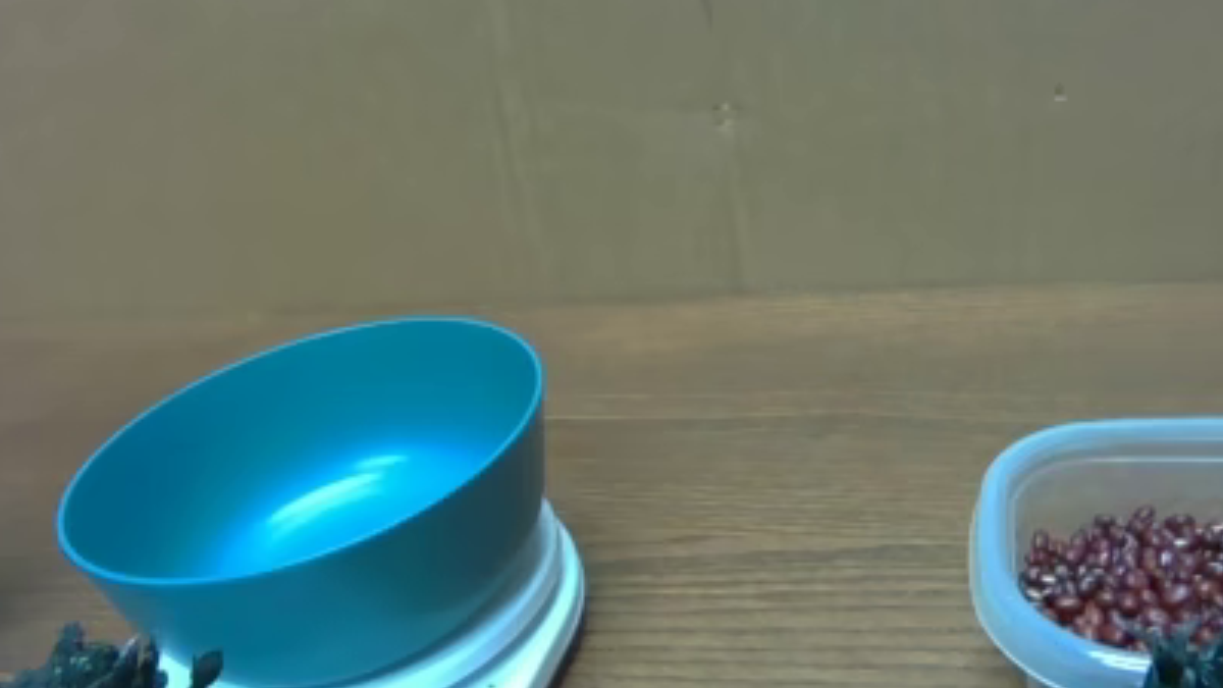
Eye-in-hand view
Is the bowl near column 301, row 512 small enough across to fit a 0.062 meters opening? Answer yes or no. No.
